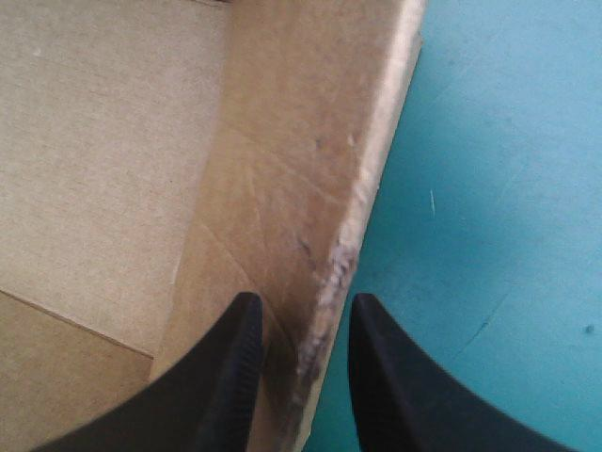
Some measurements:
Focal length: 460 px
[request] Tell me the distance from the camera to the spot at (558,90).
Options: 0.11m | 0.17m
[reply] 0.17m
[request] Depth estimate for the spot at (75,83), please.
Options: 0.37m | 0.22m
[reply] 0.22m
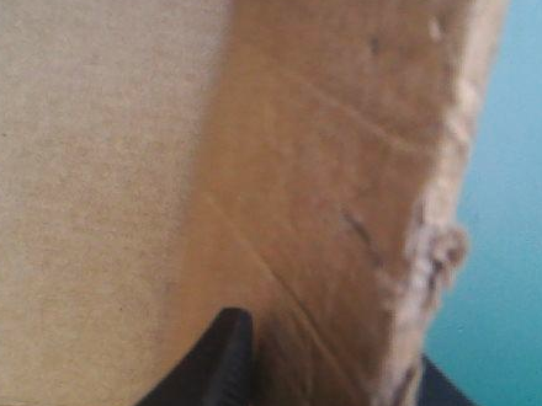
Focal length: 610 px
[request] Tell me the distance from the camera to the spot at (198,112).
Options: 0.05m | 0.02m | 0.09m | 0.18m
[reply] 0.18m
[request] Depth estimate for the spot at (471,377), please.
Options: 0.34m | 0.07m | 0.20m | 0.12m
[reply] 0.20m
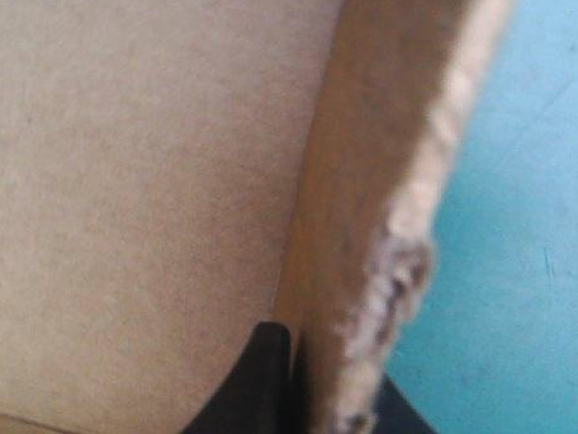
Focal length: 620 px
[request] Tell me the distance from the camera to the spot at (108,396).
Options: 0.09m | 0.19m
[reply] 0.19m
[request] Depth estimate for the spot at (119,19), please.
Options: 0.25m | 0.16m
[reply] 0.16m
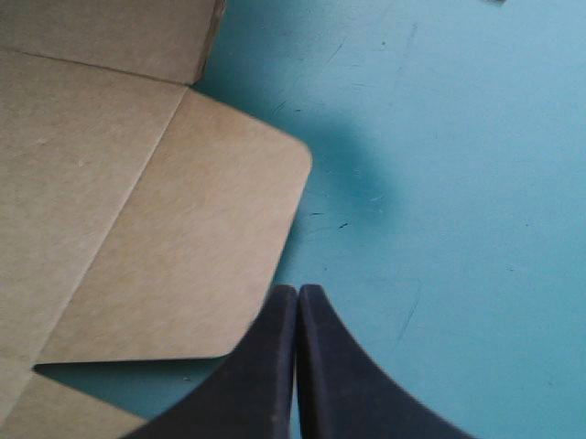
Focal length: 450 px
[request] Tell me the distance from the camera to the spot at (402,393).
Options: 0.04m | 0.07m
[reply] 0.07m
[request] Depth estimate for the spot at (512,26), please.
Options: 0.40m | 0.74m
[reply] 0.40m
